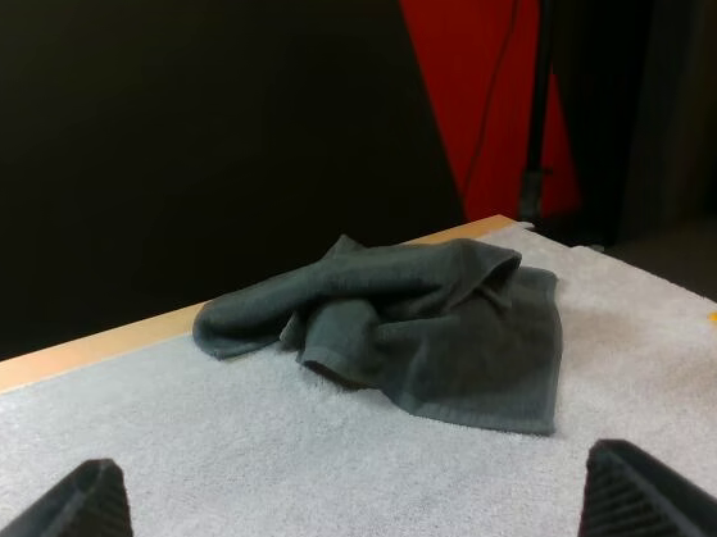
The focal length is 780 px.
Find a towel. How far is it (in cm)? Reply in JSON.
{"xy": [408, 326], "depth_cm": 64.4}
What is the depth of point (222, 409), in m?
0.643
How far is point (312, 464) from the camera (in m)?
0.577
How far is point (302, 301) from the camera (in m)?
0.700
